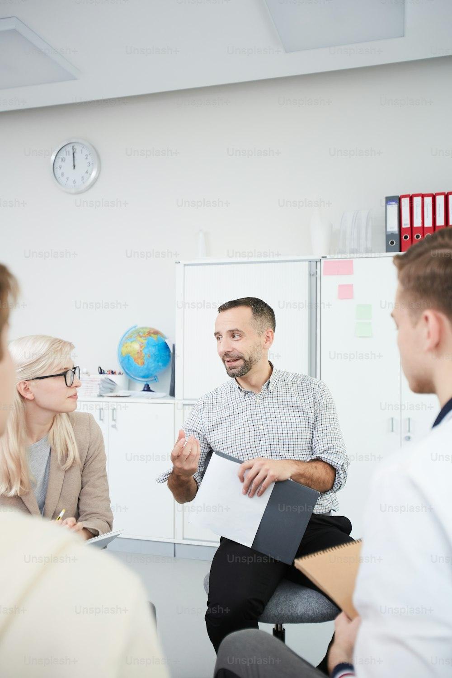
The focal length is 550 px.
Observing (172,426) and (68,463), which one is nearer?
(68,463)

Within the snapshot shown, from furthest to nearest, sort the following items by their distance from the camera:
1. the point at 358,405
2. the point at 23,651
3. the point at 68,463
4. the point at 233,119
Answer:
the point at 233,119, the point at 358,405, the point at 68,463, the point at 23,651

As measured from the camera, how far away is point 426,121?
11.7 ft

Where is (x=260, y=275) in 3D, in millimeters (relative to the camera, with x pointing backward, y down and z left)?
(-3357, -382, -207)

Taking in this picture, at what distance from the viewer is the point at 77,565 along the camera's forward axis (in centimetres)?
55

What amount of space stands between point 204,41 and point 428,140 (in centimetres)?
154

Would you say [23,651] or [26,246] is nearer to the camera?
[23,651]

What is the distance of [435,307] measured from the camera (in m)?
0.97

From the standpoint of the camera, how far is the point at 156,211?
4117 mm

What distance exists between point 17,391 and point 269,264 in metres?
1.87

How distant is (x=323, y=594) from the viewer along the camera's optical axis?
5.56 feet

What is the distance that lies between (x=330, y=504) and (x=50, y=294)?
10.1 ft

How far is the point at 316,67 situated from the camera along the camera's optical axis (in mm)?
3475

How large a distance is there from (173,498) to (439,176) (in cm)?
267

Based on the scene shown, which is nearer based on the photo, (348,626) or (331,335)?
(348,626)

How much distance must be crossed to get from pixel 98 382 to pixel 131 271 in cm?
89

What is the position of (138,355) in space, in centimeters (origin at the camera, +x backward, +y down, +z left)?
(-374, 11, 59)

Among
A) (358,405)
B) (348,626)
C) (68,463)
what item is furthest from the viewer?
(358,405)

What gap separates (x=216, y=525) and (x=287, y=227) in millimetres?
2528

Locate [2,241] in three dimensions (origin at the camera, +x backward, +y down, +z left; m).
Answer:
(-4.52, -0.80, 1.82)

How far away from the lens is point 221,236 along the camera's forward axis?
13.0ft

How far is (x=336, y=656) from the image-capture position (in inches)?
40.1

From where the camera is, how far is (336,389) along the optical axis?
320 centimetres
